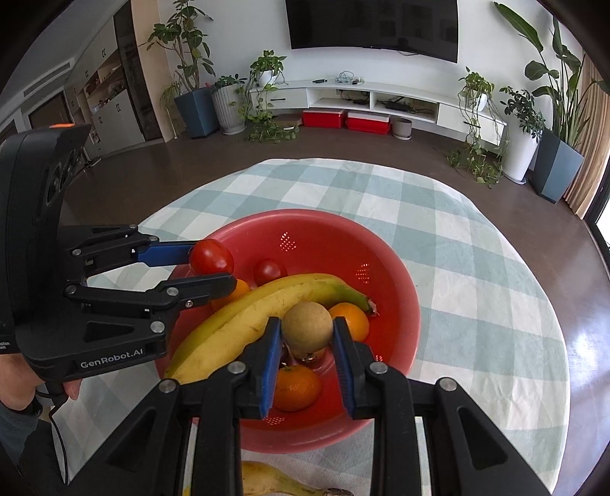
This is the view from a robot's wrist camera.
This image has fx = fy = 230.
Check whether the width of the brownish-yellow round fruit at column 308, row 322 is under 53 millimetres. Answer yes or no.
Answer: yes
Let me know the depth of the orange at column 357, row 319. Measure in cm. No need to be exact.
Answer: 17 centimetres, roughly.
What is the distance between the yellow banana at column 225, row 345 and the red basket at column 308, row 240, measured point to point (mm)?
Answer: My estimate is 123 millimetres.
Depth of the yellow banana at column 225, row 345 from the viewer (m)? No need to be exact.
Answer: The yellow banana at column 225, row 345 sits about 0.13 metres away.
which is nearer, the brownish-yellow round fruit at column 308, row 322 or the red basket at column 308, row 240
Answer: Pretty sure it's the brownish-yellow round fruit.
